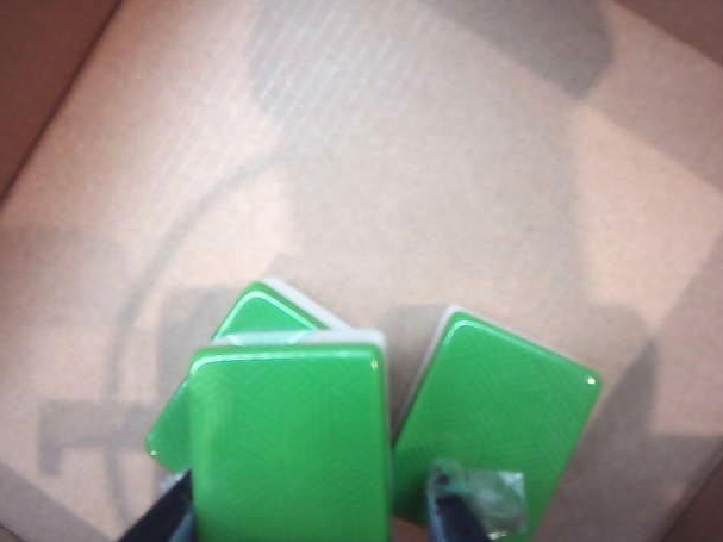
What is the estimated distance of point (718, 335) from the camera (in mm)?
123

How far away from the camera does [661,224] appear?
12.3 cm

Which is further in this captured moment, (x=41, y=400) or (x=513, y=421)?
(x=41, y=400)

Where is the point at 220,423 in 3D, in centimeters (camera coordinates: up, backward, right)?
(-2.3, -8.4, -2.2)

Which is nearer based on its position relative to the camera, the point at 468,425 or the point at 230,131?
the point at 468,425

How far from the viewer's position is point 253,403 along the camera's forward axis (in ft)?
0.274

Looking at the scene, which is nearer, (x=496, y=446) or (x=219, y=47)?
(x=496, y=446)

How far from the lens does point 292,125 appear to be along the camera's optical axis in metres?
0.129

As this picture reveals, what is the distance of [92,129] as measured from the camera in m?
0.132

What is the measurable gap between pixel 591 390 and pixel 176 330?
0.094 m

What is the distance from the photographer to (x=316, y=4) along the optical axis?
5.03 inches

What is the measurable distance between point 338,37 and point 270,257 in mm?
54

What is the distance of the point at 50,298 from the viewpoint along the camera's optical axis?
134 millimetres

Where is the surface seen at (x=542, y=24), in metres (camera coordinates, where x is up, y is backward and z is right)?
(0.056, -0.124, 0.041)

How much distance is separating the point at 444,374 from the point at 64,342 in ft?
0.304

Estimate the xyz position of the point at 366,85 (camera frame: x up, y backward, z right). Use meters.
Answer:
(0.044, -0.128, 0.001)

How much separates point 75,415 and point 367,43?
0.114m

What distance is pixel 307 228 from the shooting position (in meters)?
0.129

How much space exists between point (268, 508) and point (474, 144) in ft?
0.289

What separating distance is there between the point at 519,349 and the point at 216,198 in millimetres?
78

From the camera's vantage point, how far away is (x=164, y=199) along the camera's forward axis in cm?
13.1
